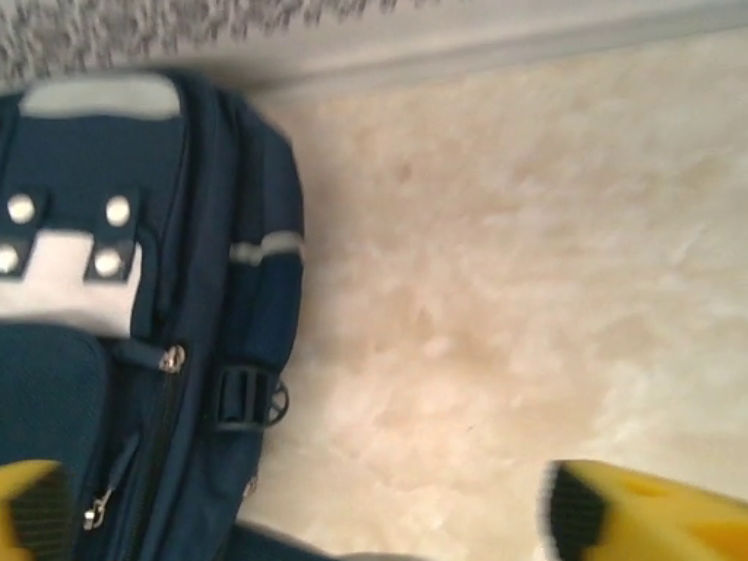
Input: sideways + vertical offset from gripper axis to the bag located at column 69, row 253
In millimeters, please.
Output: left by 133 mm, down by 58 mm
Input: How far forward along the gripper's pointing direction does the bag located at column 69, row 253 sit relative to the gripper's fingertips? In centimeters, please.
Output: 22.9 cm
